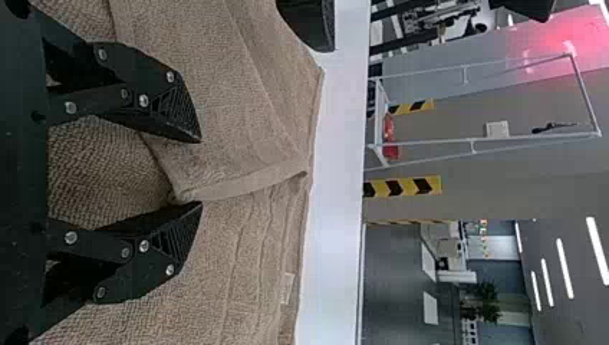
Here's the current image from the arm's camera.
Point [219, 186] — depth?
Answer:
216 mm
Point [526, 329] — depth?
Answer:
12124 mm
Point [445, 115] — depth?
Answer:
2193 mm
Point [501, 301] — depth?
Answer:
12626 mm
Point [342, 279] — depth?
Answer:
420 mm
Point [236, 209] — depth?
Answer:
247 mm
